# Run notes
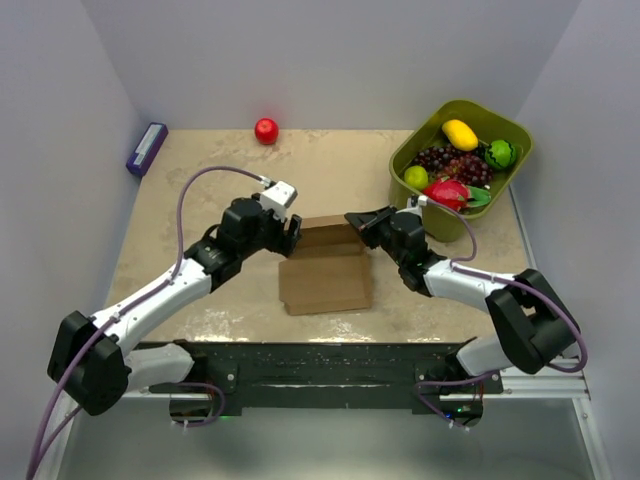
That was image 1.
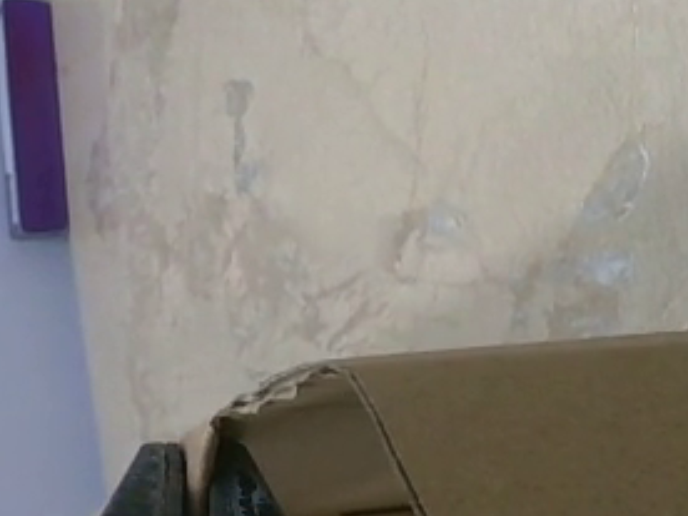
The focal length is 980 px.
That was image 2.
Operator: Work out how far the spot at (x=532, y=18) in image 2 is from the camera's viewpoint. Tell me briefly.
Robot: Somewhere near 29.4 cm.
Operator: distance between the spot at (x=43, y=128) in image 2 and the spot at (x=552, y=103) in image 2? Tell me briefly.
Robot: Approximately 57.1 cm.
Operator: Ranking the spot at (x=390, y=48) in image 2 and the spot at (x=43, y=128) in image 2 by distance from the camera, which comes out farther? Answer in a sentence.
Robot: It's the spot at (x=43, y=128) in image 2.
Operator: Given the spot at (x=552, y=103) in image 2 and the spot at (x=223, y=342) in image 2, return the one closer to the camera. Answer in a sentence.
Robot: That would be the spot at (x=552, y=103) in image 2.
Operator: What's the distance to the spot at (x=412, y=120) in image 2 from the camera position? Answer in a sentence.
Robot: It's 34.8 cm away.
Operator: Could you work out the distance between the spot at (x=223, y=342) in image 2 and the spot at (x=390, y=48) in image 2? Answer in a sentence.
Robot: It comes to 20.6 cm.
